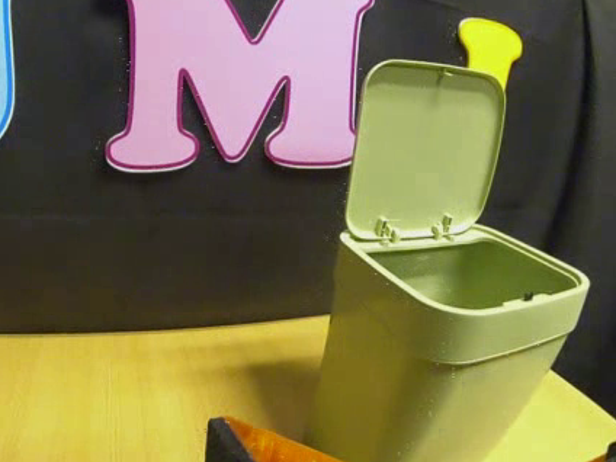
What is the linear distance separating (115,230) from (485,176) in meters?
0.475

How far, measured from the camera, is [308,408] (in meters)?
0.580

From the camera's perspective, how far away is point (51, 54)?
425mm

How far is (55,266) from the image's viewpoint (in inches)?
21.41

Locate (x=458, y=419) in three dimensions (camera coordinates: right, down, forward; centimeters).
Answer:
(14.6, 17.0, 35.5)

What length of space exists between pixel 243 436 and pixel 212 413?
1.497 feet

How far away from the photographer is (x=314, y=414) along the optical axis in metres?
0.512

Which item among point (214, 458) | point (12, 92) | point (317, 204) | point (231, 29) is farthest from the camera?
point (317, 204)

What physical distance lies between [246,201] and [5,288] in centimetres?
36.1

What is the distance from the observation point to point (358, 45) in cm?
58.6

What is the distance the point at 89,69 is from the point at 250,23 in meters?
0.209

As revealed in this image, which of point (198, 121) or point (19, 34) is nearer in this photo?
point (19, 34)

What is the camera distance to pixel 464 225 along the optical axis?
0.543m

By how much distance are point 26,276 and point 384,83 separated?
0.516 meters

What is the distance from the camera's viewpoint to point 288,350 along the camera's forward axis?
70.9 cm

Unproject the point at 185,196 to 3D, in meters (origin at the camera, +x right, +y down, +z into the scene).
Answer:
(-0.157, -0.050, 0.581)

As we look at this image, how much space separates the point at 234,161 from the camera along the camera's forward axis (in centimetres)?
59.0

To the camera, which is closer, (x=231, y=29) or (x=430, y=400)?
(x=430, y=400)

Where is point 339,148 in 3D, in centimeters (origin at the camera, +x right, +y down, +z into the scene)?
(4.7, -12.2, 62.9)

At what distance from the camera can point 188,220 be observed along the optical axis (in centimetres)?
59.8

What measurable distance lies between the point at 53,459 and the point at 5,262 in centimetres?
30.2

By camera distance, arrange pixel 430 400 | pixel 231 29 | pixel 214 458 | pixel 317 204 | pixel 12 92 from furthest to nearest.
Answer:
pixel 317 204
pixel 231 29
pixel 12 92
pixel 430 400
pixel 214 458
